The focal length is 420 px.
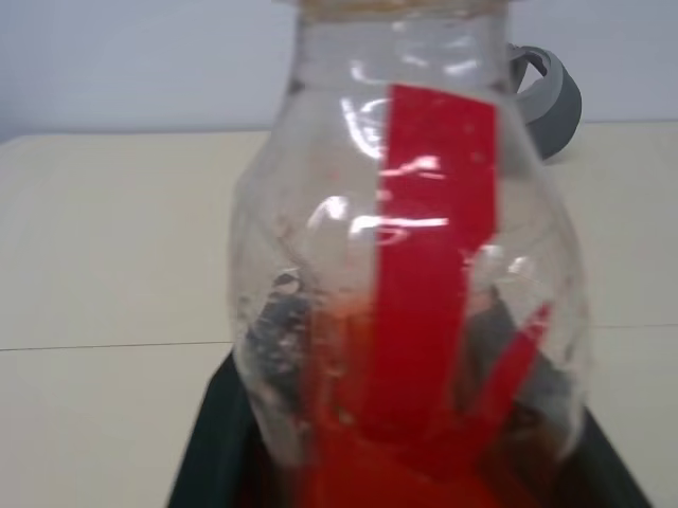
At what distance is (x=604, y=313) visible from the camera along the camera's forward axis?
21.4cm

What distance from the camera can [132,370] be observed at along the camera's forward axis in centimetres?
19.3

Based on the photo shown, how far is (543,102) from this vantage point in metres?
0.333

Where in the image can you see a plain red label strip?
[429, 255]

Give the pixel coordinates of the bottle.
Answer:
(408, 287)

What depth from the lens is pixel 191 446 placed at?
6.1 centimetres
